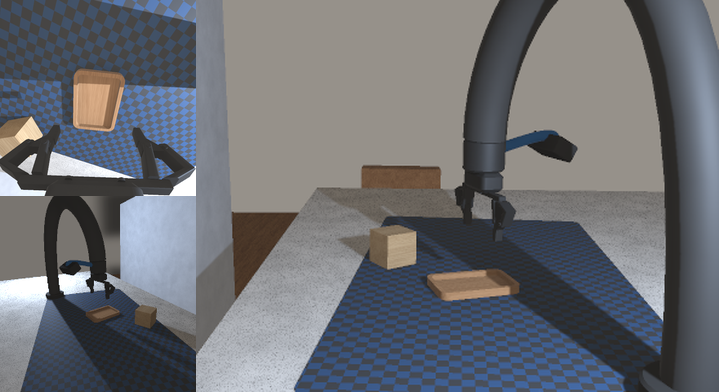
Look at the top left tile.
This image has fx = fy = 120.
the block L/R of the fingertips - Left
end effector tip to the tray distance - 7.4 cm
